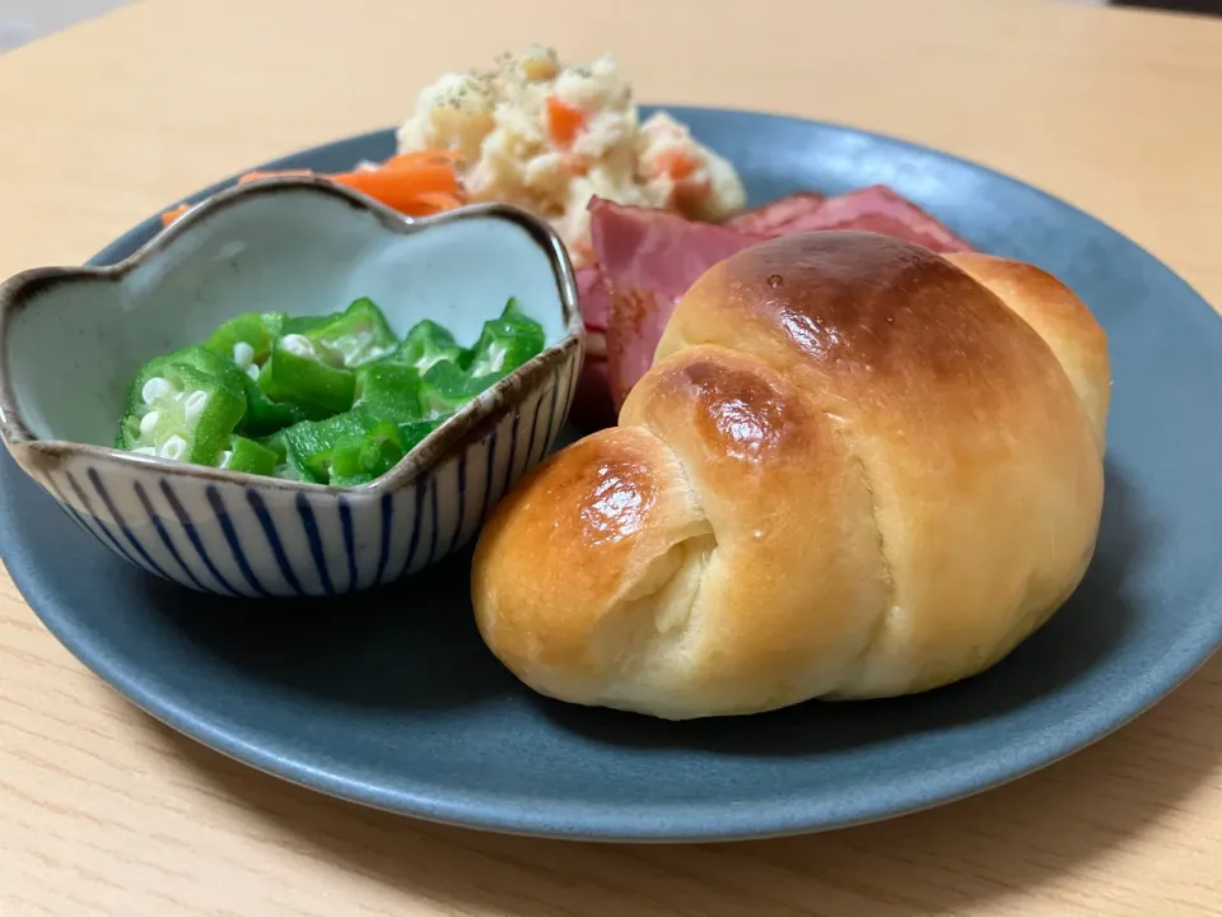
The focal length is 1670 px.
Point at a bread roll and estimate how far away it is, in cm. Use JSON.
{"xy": [814, 487], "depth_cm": 25.0}
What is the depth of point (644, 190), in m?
0.365
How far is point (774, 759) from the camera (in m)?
0.254
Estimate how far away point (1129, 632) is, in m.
0.268
